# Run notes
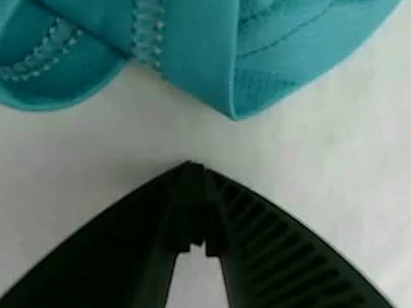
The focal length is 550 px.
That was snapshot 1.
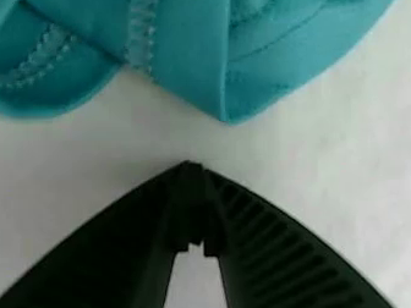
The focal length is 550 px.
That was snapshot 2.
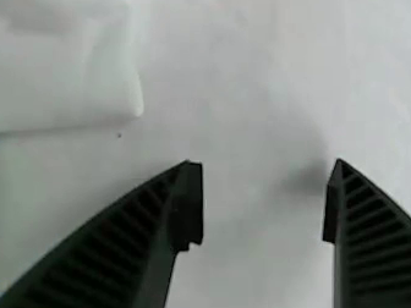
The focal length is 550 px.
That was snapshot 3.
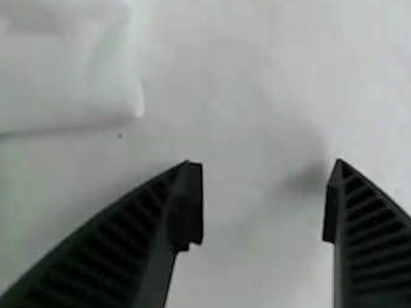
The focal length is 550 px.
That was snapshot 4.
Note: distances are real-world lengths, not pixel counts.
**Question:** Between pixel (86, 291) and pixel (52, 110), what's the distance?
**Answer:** 5.3 cm

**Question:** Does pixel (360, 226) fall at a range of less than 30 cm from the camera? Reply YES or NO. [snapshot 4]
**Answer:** YES

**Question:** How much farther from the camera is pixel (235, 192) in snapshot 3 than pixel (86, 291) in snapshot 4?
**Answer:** 3.7 cm

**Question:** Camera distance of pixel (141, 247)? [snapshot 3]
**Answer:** 10.4 cm

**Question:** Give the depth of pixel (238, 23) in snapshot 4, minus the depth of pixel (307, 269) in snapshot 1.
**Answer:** 2.8 cm

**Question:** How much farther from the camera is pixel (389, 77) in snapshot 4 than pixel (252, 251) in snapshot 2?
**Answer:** 2.2 cm

